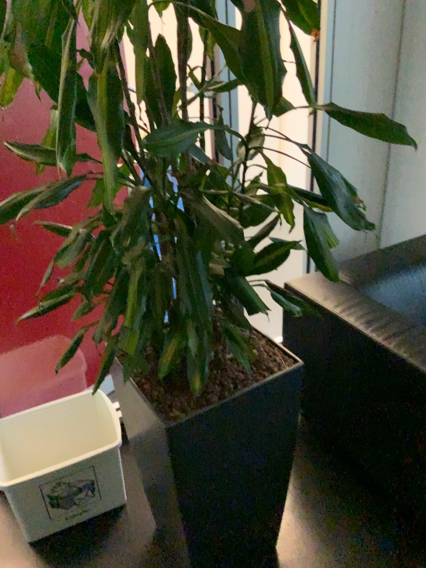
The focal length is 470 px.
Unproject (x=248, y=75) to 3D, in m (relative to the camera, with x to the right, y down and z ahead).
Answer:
(0.05, -0.26, 0.62)

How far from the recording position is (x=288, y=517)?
63.5 inches

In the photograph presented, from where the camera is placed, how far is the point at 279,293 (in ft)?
3.37

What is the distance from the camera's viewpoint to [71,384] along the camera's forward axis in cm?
204

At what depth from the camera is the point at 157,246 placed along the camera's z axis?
1031 mm

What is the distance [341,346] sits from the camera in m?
1.58

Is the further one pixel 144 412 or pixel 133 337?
pixel 144 412

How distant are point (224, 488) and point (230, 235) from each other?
81cm

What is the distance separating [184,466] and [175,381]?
195 millimetres

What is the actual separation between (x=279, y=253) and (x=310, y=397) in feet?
3.25

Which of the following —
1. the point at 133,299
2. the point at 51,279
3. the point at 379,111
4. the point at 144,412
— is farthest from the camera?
the point at 379,111

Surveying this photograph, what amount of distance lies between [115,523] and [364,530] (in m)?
0.84

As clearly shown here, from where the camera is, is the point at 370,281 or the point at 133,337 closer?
the point at 133,337

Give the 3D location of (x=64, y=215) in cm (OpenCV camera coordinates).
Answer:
(-53, -23, 171)

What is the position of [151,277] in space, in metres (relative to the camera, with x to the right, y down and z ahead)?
(-0.12, 0.00, 0.92)

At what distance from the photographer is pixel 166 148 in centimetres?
83

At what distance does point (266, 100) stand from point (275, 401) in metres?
0.80

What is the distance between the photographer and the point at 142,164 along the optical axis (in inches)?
36.2

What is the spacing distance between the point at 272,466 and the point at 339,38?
1.61 metres

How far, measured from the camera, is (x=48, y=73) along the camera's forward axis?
831 millimetres

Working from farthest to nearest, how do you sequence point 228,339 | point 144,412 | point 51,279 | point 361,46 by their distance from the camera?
1. point 361,46
2. point 51,279
3. point 144,412
4. point 228,339

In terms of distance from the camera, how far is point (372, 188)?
88.5 inches
